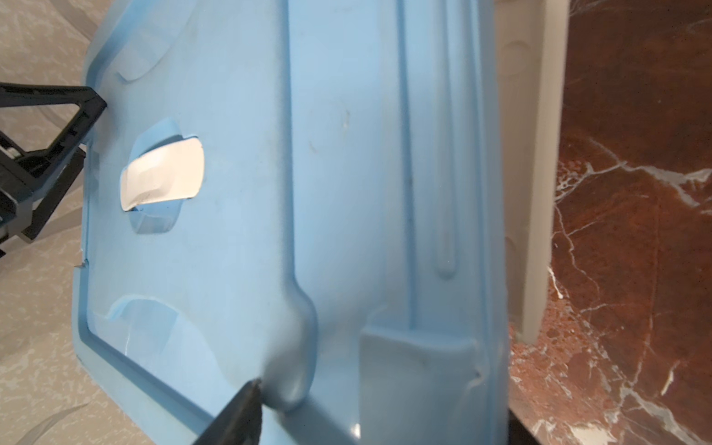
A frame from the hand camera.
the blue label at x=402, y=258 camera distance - Can't see any blue label
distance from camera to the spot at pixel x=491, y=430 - 63 mm
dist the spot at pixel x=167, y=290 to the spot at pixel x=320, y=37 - 133 mm
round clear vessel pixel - Round clear vessel not found
